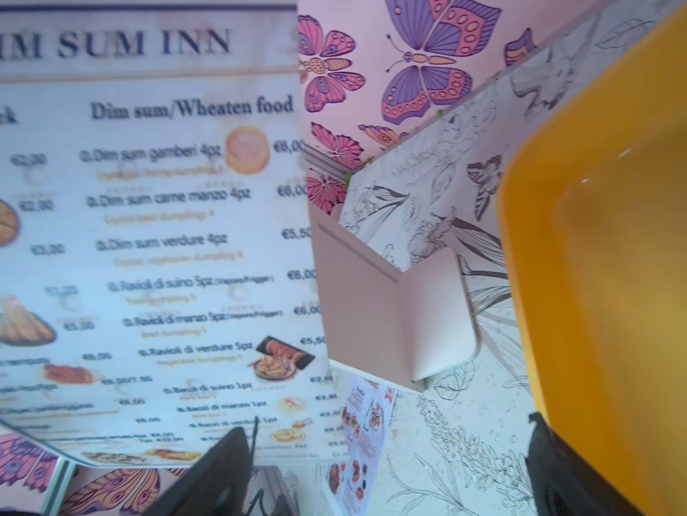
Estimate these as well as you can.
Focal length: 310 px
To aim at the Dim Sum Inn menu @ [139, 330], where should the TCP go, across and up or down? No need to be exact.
8 cm to the left, 2 cm up
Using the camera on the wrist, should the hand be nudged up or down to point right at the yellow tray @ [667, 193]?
up
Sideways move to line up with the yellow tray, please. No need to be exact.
20 cm to the right
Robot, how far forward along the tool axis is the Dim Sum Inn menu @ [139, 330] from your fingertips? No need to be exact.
roughly 2 cm
